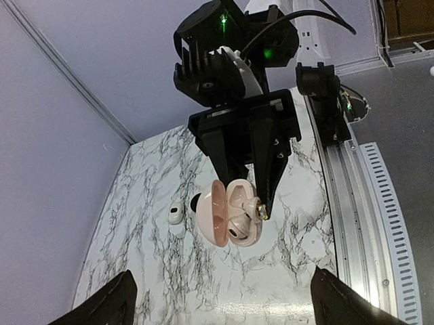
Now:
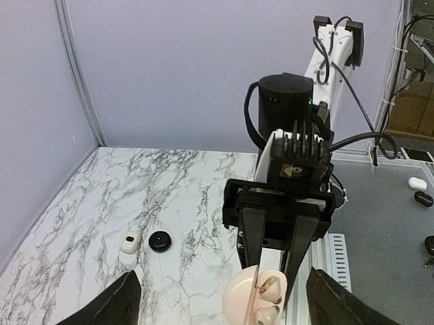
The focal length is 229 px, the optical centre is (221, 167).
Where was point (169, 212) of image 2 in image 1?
[204, 174]
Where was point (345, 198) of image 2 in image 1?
[367, 106]
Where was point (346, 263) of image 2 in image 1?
[385, 169]
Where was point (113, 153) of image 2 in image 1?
[144, 145]
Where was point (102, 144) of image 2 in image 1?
[133, 142]
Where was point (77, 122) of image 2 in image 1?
[103, 132]
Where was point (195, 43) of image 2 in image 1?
[171, 19]
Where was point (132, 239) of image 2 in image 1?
[176, 209]
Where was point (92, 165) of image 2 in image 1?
[129, 163]
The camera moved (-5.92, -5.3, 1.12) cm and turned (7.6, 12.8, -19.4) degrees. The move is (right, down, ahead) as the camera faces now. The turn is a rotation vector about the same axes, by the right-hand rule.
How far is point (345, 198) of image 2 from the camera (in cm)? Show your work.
In image 1: (367, 106)
Lens distortion: too large to triangulate
Estimated depth ≈ 52.5 cm
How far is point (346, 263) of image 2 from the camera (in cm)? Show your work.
In image 1: (385, 169)
Lens distortion: too large to triangulate
Estimated depth ≈ 39.5 cm
